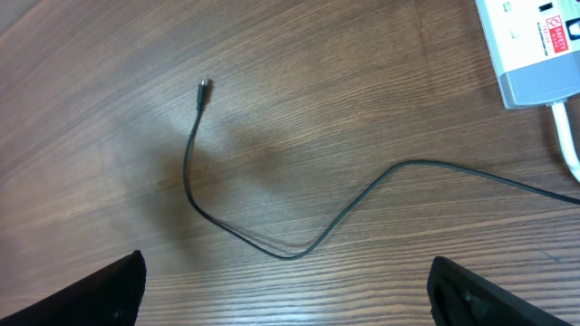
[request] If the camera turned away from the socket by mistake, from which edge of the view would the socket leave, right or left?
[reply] right
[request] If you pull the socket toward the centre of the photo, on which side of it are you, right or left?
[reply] left
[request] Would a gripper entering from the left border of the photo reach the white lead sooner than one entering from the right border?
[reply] no
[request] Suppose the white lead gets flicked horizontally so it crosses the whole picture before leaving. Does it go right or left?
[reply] left
